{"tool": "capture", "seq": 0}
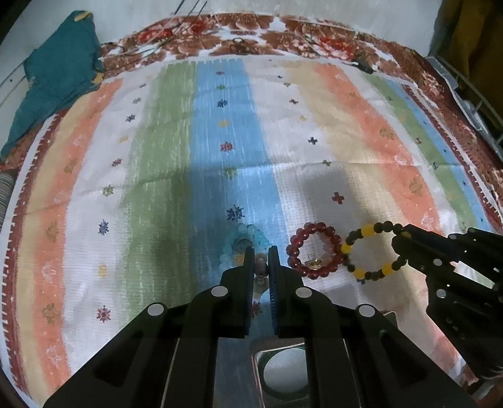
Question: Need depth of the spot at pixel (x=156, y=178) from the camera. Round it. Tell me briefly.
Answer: Roughly 27 cm.

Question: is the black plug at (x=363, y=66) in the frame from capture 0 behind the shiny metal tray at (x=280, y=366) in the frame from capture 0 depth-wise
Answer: Yep

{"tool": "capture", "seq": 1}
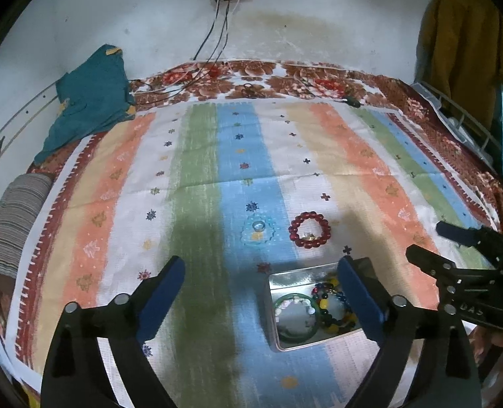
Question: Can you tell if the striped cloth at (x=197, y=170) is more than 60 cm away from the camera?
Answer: Nope

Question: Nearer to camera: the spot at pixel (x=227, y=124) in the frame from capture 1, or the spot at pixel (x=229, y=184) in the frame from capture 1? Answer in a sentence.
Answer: That would be the spot at pixel (x=229, y=184) in the frame from capture 1.

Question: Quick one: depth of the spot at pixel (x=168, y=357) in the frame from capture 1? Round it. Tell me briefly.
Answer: Roughly 19 cm.

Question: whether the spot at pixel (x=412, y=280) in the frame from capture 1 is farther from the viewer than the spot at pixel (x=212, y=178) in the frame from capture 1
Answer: Nope

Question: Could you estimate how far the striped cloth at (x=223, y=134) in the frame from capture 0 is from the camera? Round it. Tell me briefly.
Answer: About 32 cm from the camera.

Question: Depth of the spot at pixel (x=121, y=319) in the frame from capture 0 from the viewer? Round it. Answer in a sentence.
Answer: The depth is 18 cm.

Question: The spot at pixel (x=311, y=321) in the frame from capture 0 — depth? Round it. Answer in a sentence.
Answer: It's roughly 6 cm from the lens.

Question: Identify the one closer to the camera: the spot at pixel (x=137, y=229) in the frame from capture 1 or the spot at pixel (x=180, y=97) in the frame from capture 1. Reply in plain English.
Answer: Should be the spot at pixel (x=137, y=229) in the frame from capture 1.

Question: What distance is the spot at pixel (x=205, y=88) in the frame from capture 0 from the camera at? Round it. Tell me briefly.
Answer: Maybe 38 cm.

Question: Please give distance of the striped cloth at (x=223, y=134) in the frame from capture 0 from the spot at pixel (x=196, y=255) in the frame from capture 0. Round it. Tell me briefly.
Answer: Looks like 20 cm.

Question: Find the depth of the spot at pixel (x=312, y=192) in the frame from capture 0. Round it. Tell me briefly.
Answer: Estimated at 27 cm.

